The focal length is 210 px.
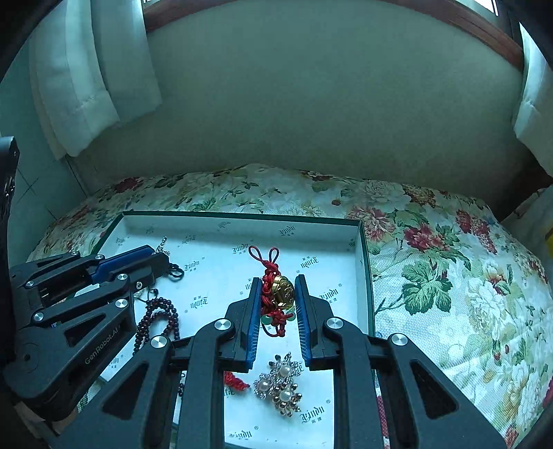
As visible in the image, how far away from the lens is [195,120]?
0.375 metres

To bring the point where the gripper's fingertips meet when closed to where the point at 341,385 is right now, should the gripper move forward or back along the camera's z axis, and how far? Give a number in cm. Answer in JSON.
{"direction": "back", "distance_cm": 8.1}

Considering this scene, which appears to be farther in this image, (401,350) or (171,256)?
(171,256)

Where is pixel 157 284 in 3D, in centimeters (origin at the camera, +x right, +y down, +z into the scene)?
(-13.7, 6.0, 20.7)

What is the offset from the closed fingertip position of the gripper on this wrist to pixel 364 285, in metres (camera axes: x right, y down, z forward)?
(0.072, 0.010, 0.039)

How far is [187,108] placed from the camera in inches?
14.10

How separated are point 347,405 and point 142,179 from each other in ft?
1.832

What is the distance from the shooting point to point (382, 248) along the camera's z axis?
23.6 centimetres

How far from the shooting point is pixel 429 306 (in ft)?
0.537

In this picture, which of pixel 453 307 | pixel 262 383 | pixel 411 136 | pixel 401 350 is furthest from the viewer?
pixel 411 136

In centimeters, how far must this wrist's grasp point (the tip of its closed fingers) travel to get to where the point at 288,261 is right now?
9.0

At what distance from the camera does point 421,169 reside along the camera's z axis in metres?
0.369

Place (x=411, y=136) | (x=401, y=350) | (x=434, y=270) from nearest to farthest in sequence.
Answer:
(x=401, y=350), (x=434, y=270), (x=411, y=136)

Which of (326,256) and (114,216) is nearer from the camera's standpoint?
(326,256)

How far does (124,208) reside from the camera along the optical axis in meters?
0.357

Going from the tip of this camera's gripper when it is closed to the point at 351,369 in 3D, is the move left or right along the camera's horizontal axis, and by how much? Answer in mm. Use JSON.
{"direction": "right", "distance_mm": 21}

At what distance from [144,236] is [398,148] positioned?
47.6 centimetres

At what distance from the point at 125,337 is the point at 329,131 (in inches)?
16.27

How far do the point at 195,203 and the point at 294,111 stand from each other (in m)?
0.240

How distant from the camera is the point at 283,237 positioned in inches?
9.15

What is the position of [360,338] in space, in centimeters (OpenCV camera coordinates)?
(3.0, 3.9, 6.7)

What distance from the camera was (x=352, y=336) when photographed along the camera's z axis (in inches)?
2.68

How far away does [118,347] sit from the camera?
0.069 meters

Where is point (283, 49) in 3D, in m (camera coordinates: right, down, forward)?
(0.008, -0.311, 0.263)

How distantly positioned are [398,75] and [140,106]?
47.7cm

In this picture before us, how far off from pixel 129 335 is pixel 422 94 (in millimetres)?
493

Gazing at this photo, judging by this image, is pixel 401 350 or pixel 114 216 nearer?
pixel 401 350
